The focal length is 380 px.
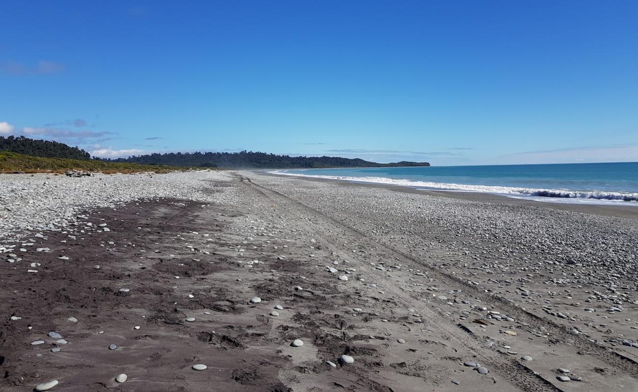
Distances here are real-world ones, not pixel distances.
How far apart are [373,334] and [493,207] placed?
21.5 m

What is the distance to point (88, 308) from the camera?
5.28 metres

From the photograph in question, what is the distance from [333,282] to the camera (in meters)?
7.67

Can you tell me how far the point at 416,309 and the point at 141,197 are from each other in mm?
17428

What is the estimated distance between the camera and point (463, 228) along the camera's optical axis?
15258mm

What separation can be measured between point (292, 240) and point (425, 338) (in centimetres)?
688

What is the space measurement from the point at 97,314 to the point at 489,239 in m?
12.0

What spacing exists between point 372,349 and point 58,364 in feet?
11.4

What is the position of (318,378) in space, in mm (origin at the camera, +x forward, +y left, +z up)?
(4051, 3, -1953)

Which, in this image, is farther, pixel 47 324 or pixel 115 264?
pixel 115 264

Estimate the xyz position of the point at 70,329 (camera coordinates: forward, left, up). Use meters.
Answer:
(4.61, 3.02, -1.62)

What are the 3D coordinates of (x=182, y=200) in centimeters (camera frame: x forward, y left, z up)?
(2078, 749, -23)

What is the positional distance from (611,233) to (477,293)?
11116mm

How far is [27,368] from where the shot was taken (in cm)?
366

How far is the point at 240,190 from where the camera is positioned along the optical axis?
33.3m

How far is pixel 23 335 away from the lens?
428 centimetres

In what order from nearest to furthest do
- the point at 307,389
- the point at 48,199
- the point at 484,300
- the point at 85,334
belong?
the point at 307,389 → the point at 85,334 → the point at 484,300 → the point at 48,199

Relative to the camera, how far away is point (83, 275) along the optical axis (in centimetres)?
668

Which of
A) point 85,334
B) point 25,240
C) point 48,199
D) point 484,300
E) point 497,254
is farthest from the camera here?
point 48,199

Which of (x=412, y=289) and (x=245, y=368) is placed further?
(x=412, y=289)

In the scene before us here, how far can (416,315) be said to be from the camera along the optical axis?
6.17 m

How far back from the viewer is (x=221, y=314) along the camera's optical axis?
5586 mm

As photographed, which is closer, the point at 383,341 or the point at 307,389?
the point at 307,389
